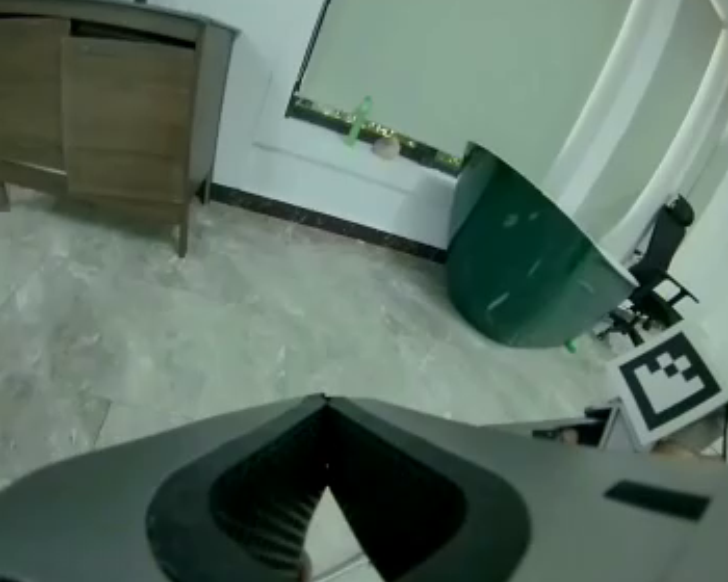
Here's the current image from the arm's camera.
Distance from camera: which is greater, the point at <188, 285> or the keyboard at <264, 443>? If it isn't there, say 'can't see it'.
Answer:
can't see it
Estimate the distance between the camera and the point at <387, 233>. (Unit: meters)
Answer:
approximately 1.62 m
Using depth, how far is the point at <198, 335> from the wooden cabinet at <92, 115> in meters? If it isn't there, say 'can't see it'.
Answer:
approximately 0.69 m
